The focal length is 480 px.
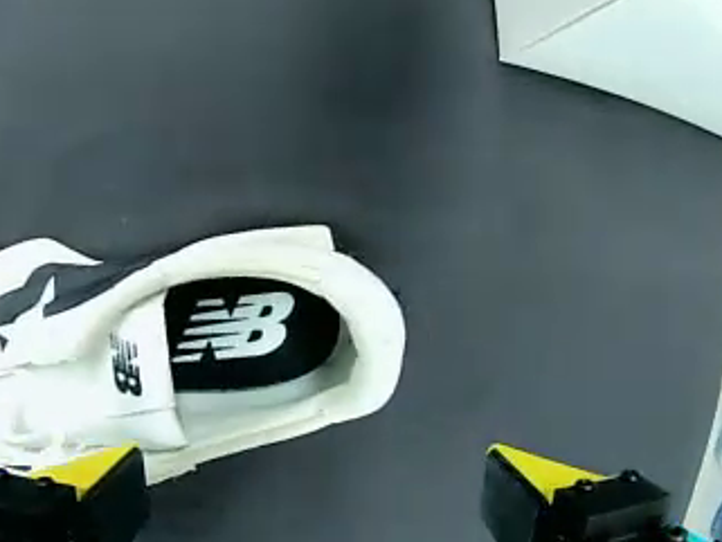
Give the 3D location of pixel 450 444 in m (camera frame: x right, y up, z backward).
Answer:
(0.060, -0.111, -0.288)

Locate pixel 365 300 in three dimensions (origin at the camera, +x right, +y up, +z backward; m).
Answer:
(0.002, -0.011, -0.171)

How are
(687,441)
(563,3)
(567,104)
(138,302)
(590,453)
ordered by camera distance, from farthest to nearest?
(687,441), (590,453), (567,104), (563,3), (138,302)

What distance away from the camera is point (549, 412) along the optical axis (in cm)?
30.9

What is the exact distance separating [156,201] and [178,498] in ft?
0.571

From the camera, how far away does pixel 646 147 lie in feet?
1.053

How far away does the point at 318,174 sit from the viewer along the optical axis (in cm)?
25.4

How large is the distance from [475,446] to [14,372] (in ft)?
0.888

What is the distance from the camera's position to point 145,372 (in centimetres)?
14.6

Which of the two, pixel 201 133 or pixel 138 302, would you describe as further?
pixel 201 133

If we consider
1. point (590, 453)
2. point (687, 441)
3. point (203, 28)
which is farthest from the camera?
point (687, 441)

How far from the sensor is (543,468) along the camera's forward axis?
0.295ft

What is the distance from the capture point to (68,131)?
0.704ft

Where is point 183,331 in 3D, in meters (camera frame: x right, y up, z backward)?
(-0.082, -0.028, -0.207)

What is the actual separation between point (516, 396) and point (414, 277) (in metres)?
0.112

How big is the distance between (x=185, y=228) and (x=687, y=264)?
394mm

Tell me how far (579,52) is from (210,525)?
36.4 cm

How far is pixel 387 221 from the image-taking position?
267 mm

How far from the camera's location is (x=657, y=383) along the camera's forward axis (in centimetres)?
34.3

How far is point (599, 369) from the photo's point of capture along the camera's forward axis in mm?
320

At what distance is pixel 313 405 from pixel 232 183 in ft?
0.426

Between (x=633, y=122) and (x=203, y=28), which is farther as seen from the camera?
(x=633, y=122)
